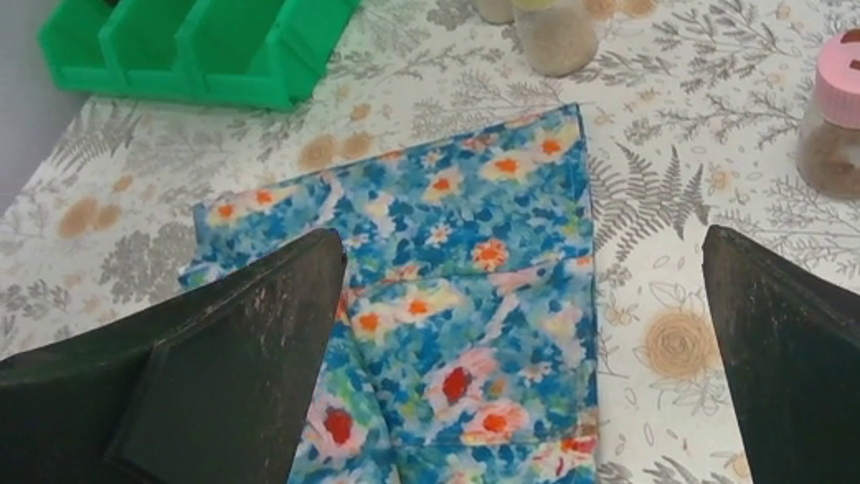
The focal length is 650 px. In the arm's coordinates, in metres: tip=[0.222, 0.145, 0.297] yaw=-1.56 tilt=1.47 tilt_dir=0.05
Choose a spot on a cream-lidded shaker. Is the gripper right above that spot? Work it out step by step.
Cream-lidded shaker: pixel (553, 25)
Going straight down, the gripper lands at: (678, 455)
Offset right in the image: about -0.054 m
Offset up in the image: about 0.308 m
Image right, in the arm's axes = (cos(yaw), sin(yaw)) = (cos(-1.56), sin(-1.56)) = (0.011, -1.000)
Image up, in the arm's axes = (-sin(yaw), cos(yaw)) = (1.000, 0.011)
Move = offset right * image right + offset up * image up = -0.054 * (0.011, -1.000) + 0.308 * (1.000, 0.011) = (0.307, 0.057) m
Target = tip + move = (0.222, 0.145) + (0.307, 0.057) = (0.529, 0.202) m
Distance to move = sqrt(0.307^2 + 0.057^2) = 0.312 m
Lined up (within 0.02 m)? 0.312 >= 0.02, so no
